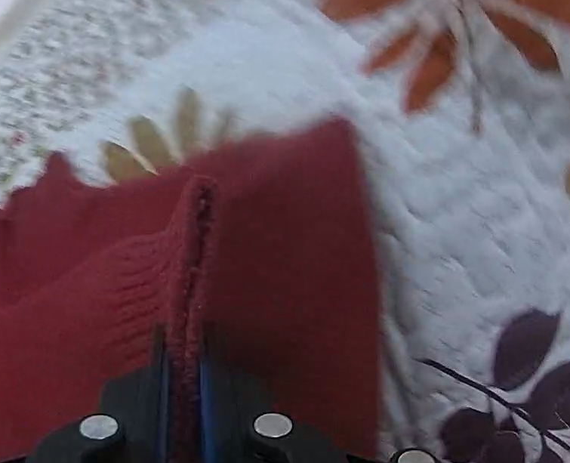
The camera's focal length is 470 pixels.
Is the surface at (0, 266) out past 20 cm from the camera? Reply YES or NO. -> YES
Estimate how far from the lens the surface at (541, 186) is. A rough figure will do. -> In this image, the depth of the surface at (541, 186) is roughly 14 cm.
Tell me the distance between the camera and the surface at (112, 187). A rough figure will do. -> The range from the camera to the surface at (112, 187) is 25 cm.
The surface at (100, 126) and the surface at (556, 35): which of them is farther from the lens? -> For the surface at (100, 126) versus the surface at (556, 35), the deeper object is the surface at (100, 126).
